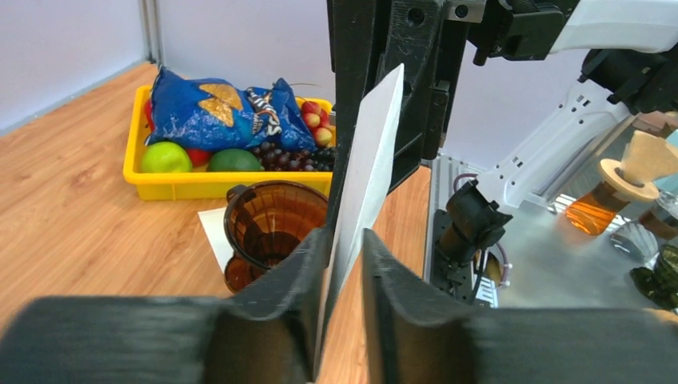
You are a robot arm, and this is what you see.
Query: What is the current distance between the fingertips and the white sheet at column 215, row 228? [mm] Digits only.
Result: 426
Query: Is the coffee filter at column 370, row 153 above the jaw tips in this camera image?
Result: yes
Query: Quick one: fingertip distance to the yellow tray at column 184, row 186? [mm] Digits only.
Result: 443
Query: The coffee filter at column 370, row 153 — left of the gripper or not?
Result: no
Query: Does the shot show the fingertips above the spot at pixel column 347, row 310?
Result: yes
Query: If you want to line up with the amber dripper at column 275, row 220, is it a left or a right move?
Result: left
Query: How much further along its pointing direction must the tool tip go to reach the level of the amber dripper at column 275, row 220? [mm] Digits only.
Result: 119
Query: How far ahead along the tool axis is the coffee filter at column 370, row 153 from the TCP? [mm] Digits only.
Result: 13
